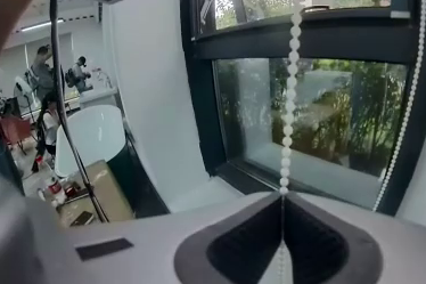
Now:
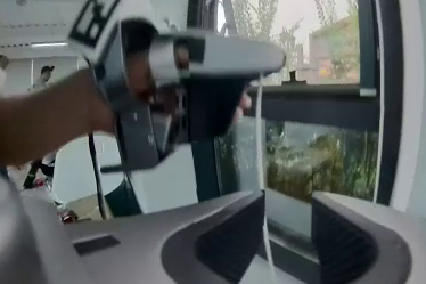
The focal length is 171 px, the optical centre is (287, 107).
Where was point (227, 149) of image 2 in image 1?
[230, 107]
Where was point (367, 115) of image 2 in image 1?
[399, 43]
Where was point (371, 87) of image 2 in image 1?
[404, 9]
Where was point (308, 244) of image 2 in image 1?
hidden
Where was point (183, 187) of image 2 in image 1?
[187, 144]
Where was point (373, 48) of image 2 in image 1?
out of view
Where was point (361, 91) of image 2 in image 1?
[392, 14]
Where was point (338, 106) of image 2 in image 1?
[365, 34]
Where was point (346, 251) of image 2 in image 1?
on the gripper
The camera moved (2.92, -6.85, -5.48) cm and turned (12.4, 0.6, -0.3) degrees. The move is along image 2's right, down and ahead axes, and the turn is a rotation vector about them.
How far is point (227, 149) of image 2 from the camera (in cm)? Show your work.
Match in image 1: (230, 107)
Lens distortion: small
Without the rotation = (230, 107) rotated by (-12.4, -0.6, 0.3) degrees = (227, 144)
Parallax in y = 144 - 149 = -5 px, too small to triangulate
Estimated depth: about 87.4 cm
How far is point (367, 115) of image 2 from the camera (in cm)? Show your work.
Match in image 1: (399, 43)
Lens distortion: too large to triangulate
Estimated depth: about 33.7 cm
